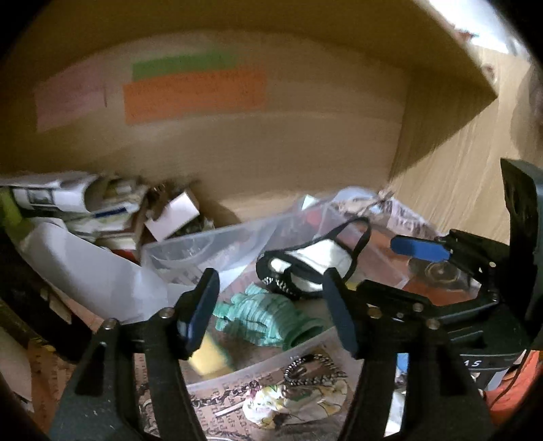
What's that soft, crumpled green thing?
A piece of cloth
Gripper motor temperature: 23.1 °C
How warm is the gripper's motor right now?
23.1 °C
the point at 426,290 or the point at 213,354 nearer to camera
point at 213,354
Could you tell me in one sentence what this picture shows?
A robot gripper with black fingers is held over a pale open bin containing a few items, with more clutter spread around it.
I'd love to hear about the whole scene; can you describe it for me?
A pale, open bin sits on a patterned surface, holding a crumpled green cloth, something yellow and a black and white item with a strap. Various other things are scattered around it, and a plain tan surface rises behind. Black gripper parts reach in from the left and right edges of the view.
